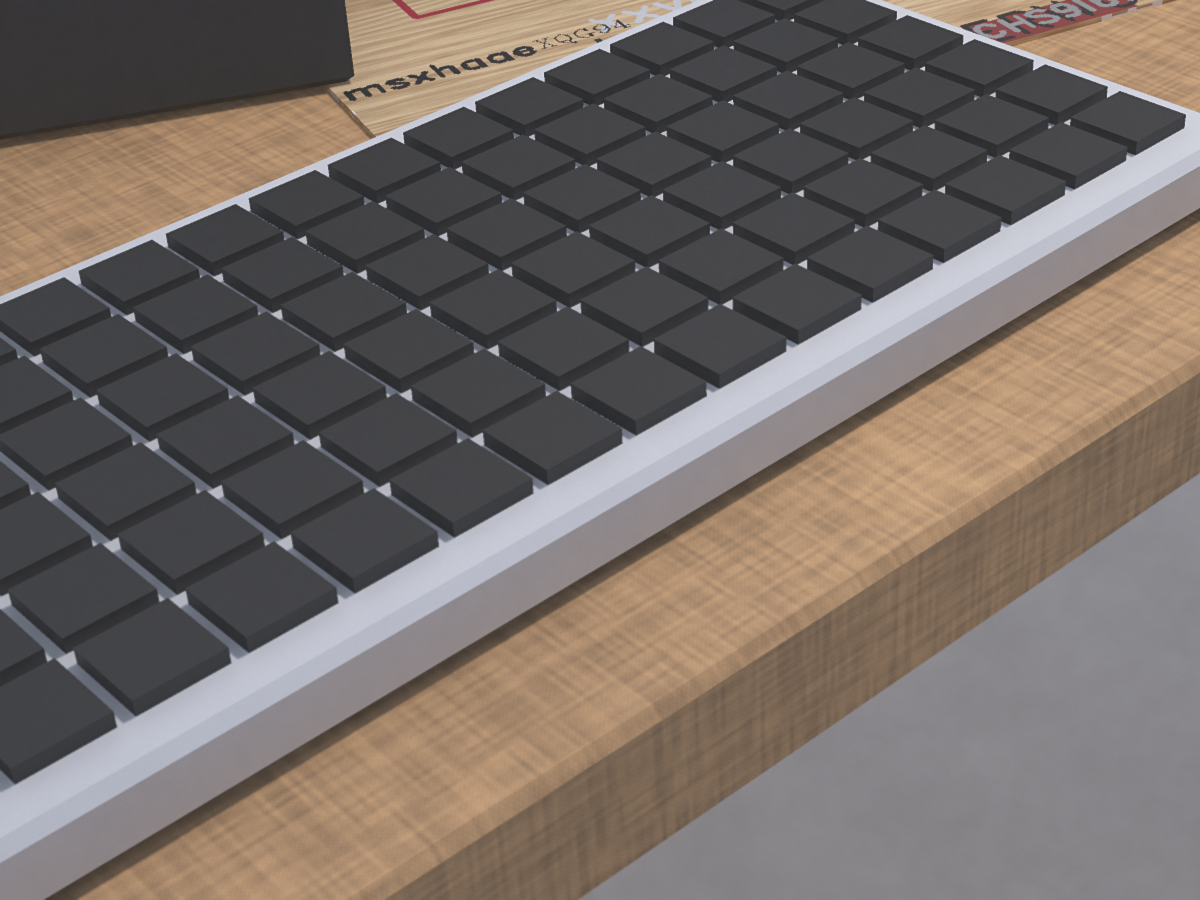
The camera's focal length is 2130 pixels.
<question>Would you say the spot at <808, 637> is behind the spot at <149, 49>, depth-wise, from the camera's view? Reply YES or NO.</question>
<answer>NO</answer>
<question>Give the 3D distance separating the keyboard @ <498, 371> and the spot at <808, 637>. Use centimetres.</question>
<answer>Close to 7.0 cm.</answer>
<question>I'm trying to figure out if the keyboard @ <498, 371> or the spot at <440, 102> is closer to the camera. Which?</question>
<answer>The keyboard @ <498, 371> is nearer the lens.</answer>
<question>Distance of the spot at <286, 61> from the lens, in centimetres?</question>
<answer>Close to 48.7 cm.</answer>
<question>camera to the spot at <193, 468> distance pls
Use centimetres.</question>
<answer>The spot at <193, 468> sits about 34.4 cm away.</answer>
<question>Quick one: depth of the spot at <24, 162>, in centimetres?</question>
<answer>Around 47.4 cm.</answer>
